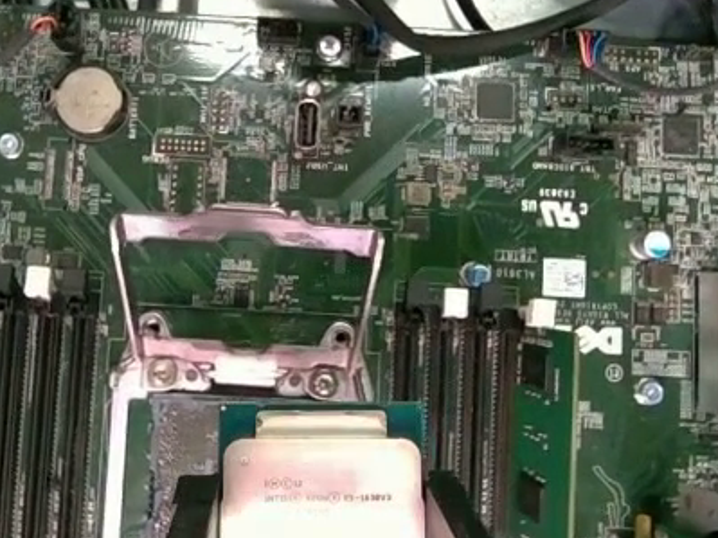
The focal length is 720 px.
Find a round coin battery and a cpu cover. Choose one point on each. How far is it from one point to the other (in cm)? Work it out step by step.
Round coin battery: pixel (89, 101), depth ≈ 21.1 cm
Cpu cover: pixel (245, 233), depth ≈ 21.4 cm
Gap in the image plane ≈ 6.0 cm
Depth gap = 21.4 - 21.1 = 0.3 cm
Distance = sqrt(gap in the image plane^2 + depth gap^2) = sqrt(6.0^2 + 0.3^2) = 6.0 cm
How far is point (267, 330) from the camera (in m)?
0.212
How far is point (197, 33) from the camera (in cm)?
22.0
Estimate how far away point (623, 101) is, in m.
0.220
